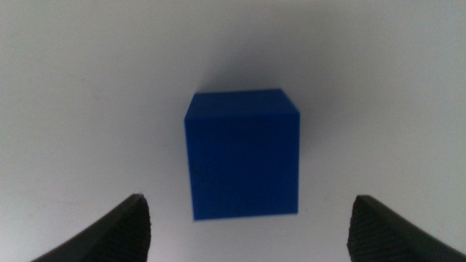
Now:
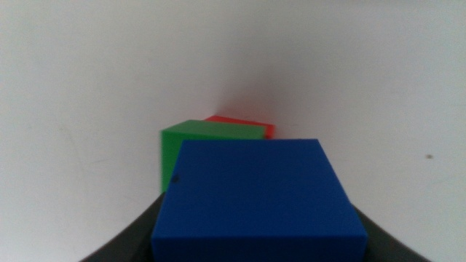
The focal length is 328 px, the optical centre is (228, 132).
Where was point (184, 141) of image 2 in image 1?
moved
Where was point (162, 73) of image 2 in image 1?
out of view
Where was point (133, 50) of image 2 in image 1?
out of view
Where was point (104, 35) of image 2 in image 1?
out of view
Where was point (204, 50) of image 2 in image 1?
out of view
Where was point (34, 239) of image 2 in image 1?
out of view
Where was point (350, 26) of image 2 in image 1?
out of view
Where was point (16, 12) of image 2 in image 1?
out of view
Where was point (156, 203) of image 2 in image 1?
on the gripper
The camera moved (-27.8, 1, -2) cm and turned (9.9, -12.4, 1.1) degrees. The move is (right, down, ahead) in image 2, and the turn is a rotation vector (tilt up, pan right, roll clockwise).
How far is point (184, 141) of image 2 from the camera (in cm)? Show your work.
Match in image 1: it moved, so can't triangulate
Estimated depth: about 12.9 cm
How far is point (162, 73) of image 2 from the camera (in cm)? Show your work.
Match in image 1: out of view, so can't triangulate
Estimated depth: about 26.3 cm
